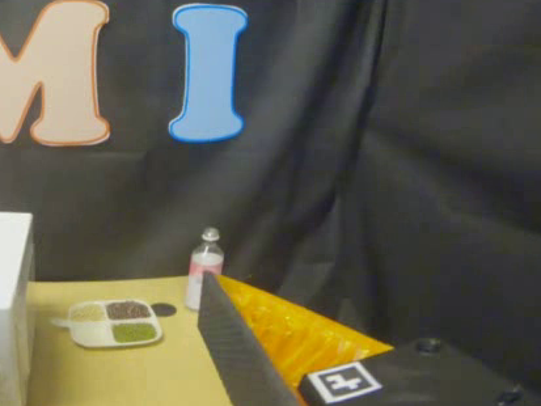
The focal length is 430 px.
**Based on this photo, what's the distance between the surface at <147, 333> and the surface at <347, 8>, in cm?**
87.1 cm

**What depth does the camera see the surface at <160, 397> at, in cm?**
58.8 cm

**Which is nearest the camera out of the surface at <283, 197> and the surface at <440, 153>?**
The surface at <440, 153>

